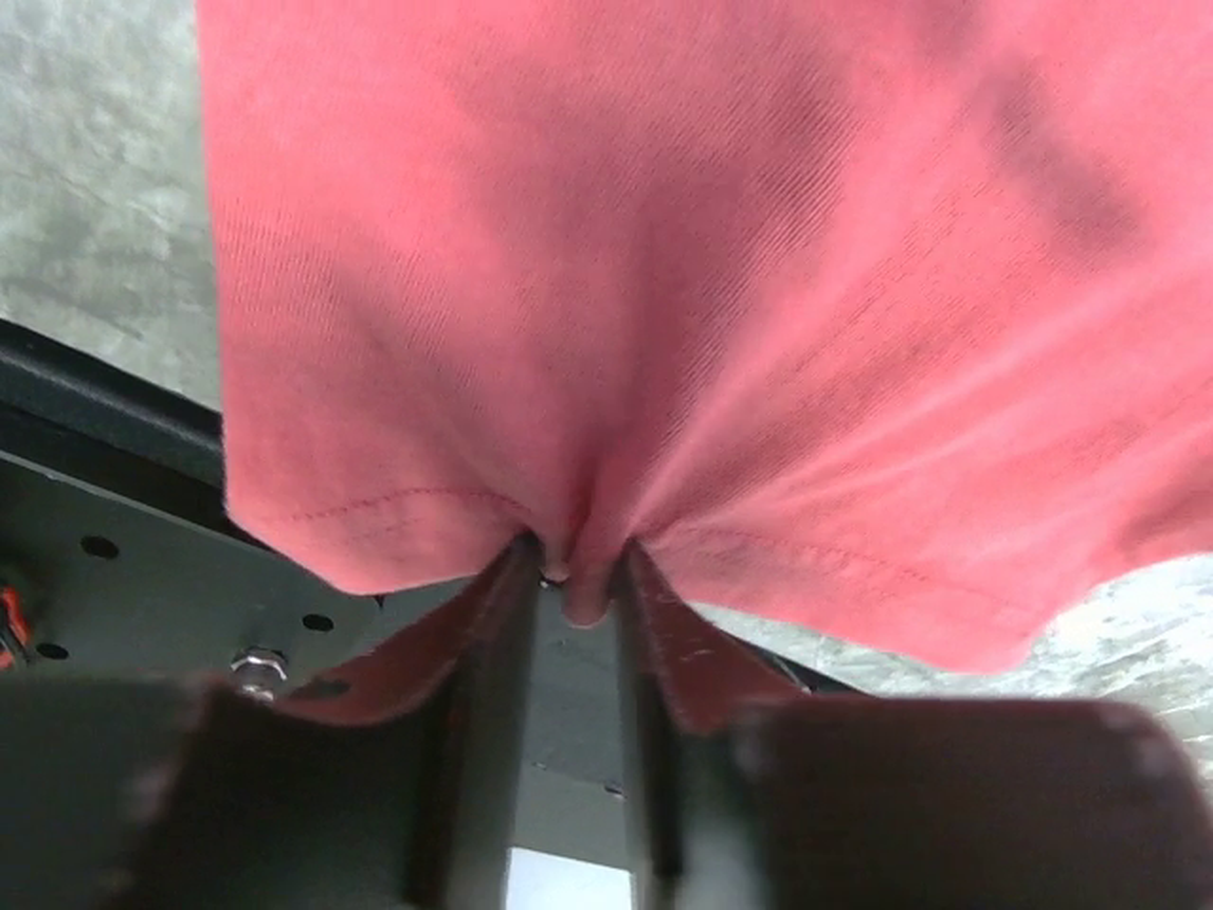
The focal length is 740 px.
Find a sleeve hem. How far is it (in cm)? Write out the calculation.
Position in the image: (380, 512)
Endpoints: (285, 553), (523, 527)
Size in the image = sqrt((523 - 285)^2 + (553 - 527)^2) = 239 px
Actual size: about 4.3 cm
Depth = focal length * actual size / size in the image = 740 * 4.3 / 239 = 13.3 cm
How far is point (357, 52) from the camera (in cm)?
8.6
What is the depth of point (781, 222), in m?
0.10
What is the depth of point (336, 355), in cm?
11.1
